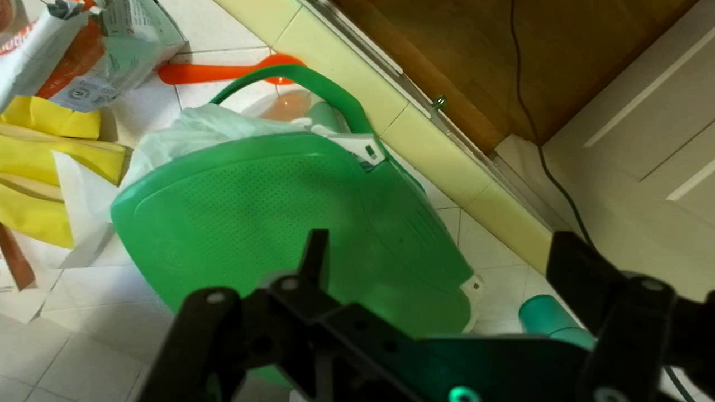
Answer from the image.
Q: The spot at 421,252 — depth?
Options: 9.6 centimetres | 16.3 centimetres | 27.8 centimetres
A: 27.8 centimetres
Q: Give me the direct distance from the spot at 314,202 to the spot at 335,258.
Options: 2.9 centimetres | 4.1 centimetres | 2.0 centimetres
A: 4.1 centimetres
Q: Determine the distance from the spot at 421,252 to the lid at 268,195.
Options: 11.1 centimetres | 23.1 centimetres
A: 11.1 centimetres
Q: how much further back is the spot at 79,288 compared to the spot at 251,308
Options: 76.3 centimetres | 44.3 centimetres | 131.5 centimetres | 226.6 centimetres
A: 44.3 centimetres
Q: what's the real distance the spot at 257,305 to the spot at 397,211
Options: 4.7 centimetres | 29.7 centimetres | 16.1 centimetres | 8.7 centimetres
A: 16.1 centimetres
